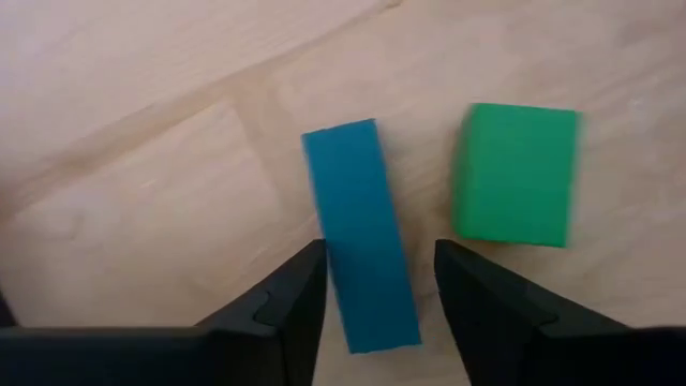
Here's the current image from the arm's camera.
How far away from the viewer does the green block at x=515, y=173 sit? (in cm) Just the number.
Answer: 9.7
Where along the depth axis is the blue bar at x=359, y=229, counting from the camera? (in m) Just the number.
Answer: 0.107
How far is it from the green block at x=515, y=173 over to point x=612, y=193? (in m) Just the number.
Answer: 0.045
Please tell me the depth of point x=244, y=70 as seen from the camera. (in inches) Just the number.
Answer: 4.7
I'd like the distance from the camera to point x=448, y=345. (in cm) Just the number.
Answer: 12.4
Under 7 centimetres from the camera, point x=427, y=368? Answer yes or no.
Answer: no
